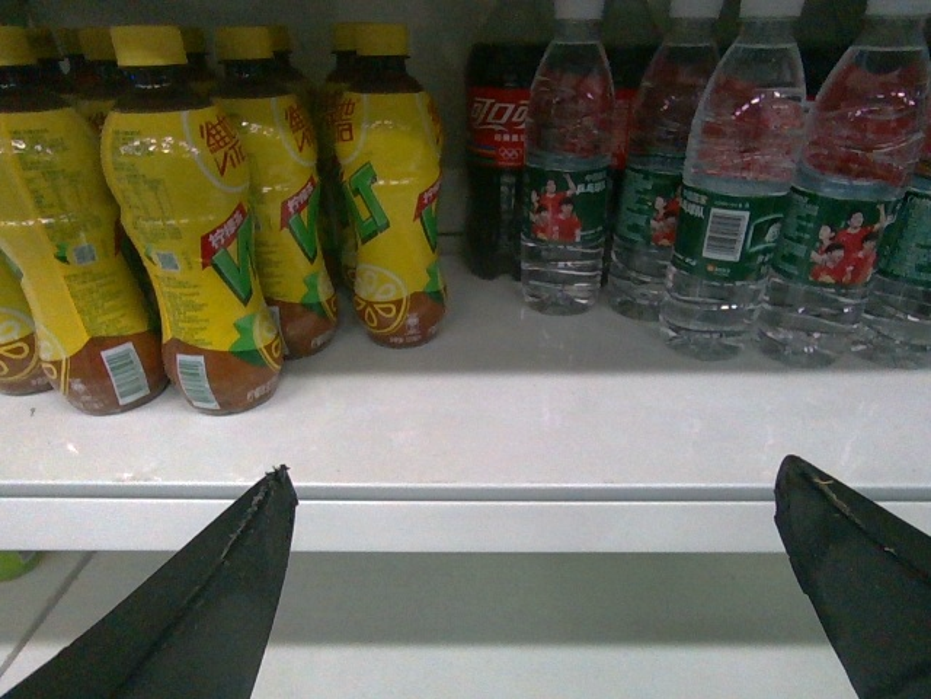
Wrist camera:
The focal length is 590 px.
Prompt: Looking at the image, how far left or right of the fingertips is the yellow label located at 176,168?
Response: 14.9 cm left.

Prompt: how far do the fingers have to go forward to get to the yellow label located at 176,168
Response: 20.9 cm.

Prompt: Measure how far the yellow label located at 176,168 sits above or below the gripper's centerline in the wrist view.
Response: 1.3 cm up.

